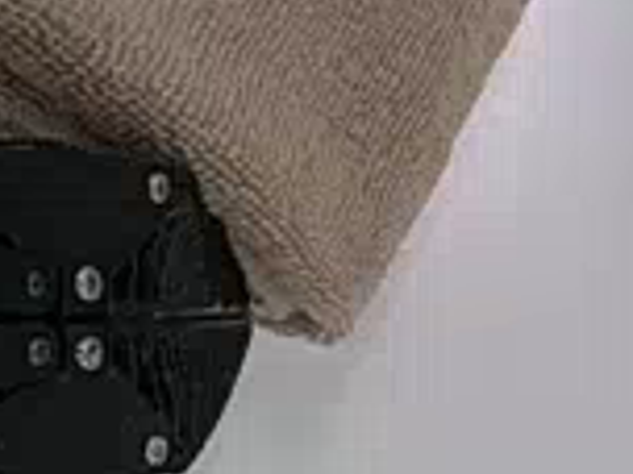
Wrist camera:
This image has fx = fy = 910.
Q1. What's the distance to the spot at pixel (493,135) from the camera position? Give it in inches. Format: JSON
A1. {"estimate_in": 11.4}

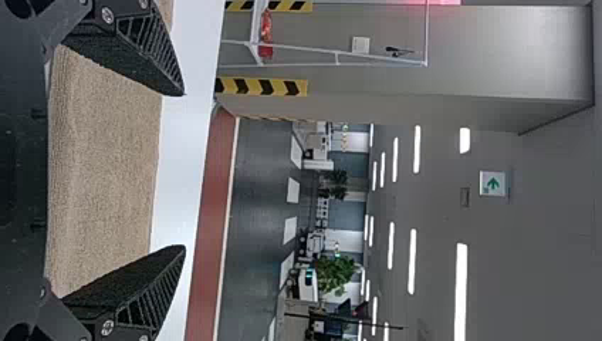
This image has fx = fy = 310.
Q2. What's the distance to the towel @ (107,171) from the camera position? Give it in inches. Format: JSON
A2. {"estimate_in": 12.9}

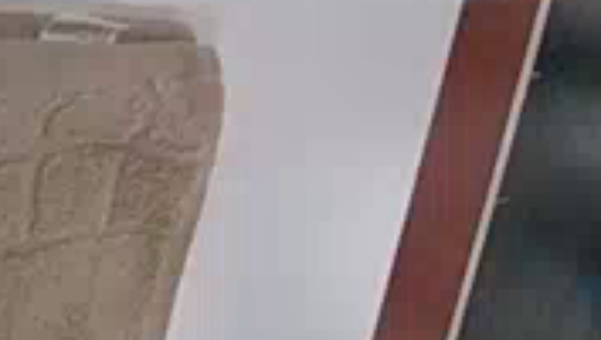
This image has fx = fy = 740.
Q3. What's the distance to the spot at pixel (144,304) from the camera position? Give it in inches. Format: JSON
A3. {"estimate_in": 10.7}

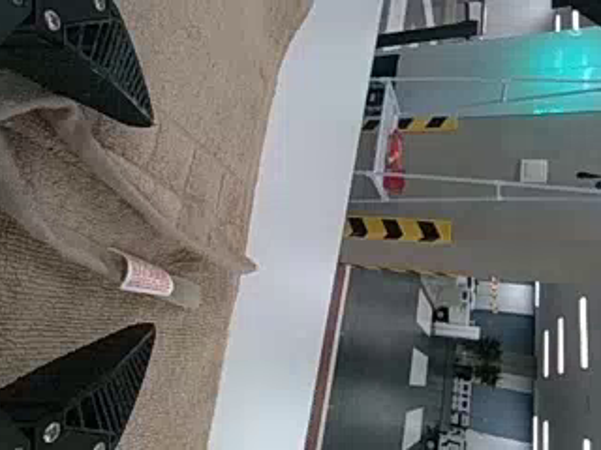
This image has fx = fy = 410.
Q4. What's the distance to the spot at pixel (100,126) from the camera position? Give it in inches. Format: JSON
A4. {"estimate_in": 7.4}

